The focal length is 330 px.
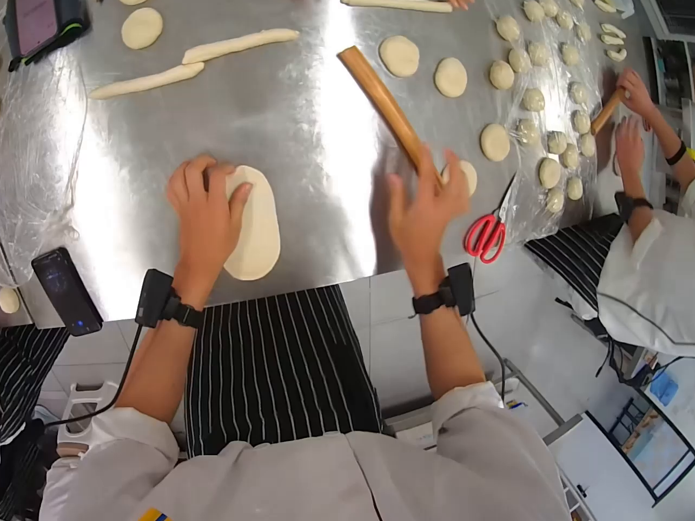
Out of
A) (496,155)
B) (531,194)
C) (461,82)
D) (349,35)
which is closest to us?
(349,35)

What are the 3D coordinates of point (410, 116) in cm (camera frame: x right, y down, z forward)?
(10.6, -22.1, 47.9)

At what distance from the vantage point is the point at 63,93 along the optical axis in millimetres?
300

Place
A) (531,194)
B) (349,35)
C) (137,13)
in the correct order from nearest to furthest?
(137,13), (349,35), (531,194)

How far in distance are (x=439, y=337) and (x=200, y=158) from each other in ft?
1.340

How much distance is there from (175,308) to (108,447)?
19.5cm

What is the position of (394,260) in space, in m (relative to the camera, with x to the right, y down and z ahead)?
(0.081, 0.000, 0.566)

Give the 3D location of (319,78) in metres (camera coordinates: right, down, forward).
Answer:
(-0.031, -0.257, 0.419)

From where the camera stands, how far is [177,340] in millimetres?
366

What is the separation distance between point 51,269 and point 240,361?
0.405m

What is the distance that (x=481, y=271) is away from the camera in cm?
177.1

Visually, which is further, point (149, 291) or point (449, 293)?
point (449, 293)

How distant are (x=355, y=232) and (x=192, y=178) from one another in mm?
258

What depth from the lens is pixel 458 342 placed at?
0.458 metres

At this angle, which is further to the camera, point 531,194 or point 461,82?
point 531,194

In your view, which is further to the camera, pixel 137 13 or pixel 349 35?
pixel 349 35

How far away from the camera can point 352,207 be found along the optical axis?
502 millimetres

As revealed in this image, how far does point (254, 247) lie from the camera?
0.476 meters

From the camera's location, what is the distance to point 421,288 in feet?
1.536

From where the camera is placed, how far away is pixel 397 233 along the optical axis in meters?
0.463

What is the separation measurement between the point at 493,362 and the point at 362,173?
2.060 m

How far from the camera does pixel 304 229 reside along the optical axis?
0.492 m

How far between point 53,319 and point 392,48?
728 mm
